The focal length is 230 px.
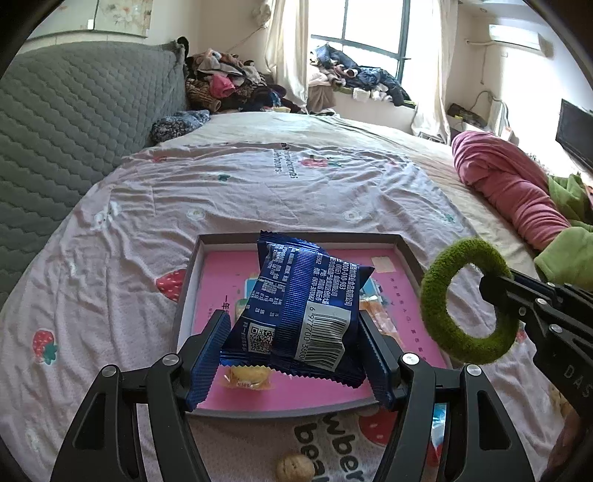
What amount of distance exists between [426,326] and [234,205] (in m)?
0.378

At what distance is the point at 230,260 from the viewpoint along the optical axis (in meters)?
0.315

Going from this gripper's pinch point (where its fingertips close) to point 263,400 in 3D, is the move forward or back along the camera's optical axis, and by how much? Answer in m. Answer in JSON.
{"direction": "forward", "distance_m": 0.056}

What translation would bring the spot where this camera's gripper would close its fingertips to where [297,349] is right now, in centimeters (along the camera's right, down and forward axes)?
(0.3, 0.8, -3.5)

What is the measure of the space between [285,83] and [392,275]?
2830mm

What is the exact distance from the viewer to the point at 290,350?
96 millimetres

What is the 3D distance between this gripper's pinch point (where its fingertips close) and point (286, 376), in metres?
0.119

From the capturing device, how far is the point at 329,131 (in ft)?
3.313

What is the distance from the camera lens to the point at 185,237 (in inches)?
13.46

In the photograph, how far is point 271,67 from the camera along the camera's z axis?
2.157 meters

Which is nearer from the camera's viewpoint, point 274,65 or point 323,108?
point 274,65

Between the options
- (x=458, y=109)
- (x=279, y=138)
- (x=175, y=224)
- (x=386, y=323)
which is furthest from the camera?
(x=458, y=109)

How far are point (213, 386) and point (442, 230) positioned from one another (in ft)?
1.619

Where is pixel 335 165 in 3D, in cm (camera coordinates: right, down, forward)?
(12.0, -24.6, 60.7)

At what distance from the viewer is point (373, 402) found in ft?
0.535

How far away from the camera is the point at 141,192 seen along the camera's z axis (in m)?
0.437

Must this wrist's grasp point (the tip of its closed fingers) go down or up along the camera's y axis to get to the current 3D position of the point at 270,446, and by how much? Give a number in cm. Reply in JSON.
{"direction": "down", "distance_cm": 14.5}

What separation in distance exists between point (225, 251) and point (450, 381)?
312 millimetres

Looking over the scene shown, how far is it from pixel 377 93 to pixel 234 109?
2.117 m

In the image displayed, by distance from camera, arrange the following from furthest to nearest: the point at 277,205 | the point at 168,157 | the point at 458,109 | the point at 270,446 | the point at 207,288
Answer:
the point at 458,109 > the point at 168,157 > the point at 277,205 > the point at 207,288 > the point at 270,446

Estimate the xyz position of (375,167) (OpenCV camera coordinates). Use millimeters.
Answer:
(253, -261, 632)

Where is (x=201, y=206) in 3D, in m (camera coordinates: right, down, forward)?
(-0.173, -0.088, 0.404)

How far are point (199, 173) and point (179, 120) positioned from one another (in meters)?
0.753

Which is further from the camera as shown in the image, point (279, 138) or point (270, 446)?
point (279, 138)

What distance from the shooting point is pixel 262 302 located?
0.104 metres

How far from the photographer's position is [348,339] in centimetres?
9.6

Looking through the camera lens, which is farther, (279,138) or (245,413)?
(279,138)
